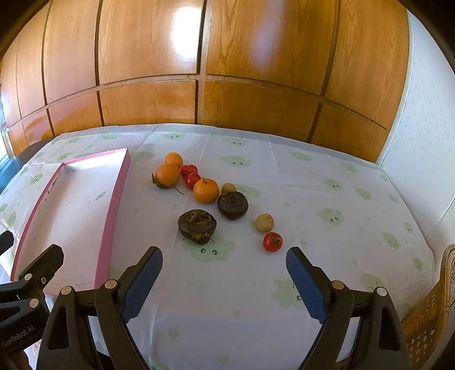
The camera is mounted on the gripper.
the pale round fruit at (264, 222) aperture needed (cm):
2.7
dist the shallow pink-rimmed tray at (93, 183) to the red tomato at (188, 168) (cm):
19.7
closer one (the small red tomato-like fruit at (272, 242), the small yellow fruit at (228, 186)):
small red tomato-like fruit
